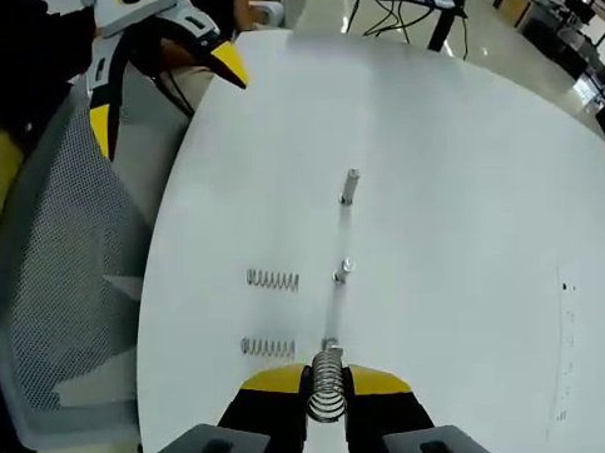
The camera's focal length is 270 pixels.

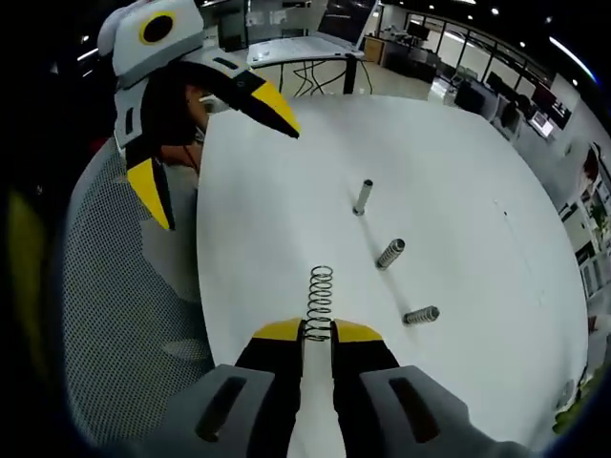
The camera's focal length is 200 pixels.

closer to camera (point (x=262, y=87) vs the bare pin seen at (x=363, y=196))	Point (x=262, y=87)
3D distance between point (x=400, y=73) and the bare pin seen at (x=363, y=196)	498.1cm
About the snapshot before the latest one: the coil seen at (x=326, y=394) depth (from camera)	8.7cm
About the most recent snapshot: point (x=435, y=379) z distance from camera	16.3cm
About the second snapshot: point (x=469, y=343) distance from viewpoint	18.2cm
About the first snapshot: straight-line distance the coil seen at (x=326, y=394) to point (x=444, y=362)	21.4cm
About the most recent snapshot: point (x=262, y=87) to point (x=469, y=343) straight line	36.3cm
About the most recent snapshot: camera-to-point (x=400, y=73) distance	318.7cm
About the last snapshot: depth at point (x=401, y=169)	32.7cm
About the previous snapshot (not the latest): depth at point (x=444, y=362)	22.7cm
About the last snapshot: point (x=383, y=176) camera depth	31.5cm
